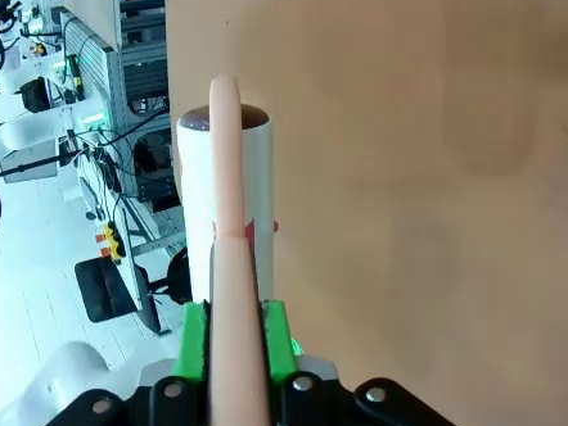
What distance separates the surface at (x=356, y=150) from the camera? I need it in cm. A rough figure will do.
Answer: roughly 37 centimetres
The surface at (x=106, y=325) is it farther from camera than the surface at (x=62, y=19)?
Answer: yes
Quick sanity check: the surface at (x=458, y=225) more than 15 centimetres out from the camera?
Answer: yes
